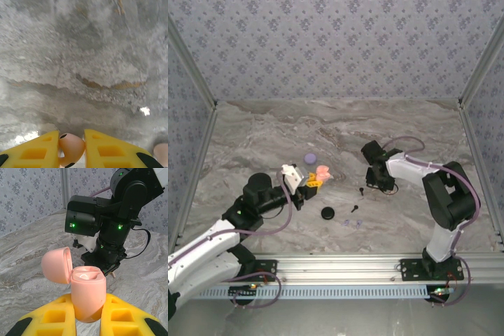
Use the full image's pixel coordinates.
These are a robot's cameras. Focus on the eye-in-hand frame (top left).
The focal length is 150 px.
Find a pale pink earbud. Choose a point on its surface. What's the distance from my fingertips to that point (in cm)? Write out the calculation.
Where the fingertips would meet: at (72, 137), depth ≈ 9.4 cm
Pale pink earbud: at (72, 148), depth ≈ 8.7 cm
Ahead = object depth - fingertip depth = 8.7 - 9.4 = -0.7 cm
Right of the fingertips ≈ 0.0 cm
Down from the fingertips ≈ 0.5 cm
Total distance = √(ahead² + right² + down²) = √((-0.7)² + 0.0² + 0.5²) = 0.9 cm
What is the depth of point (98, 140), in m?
0.076
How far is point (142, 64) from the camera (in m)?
0.082
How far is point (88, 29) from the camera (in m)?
0.079
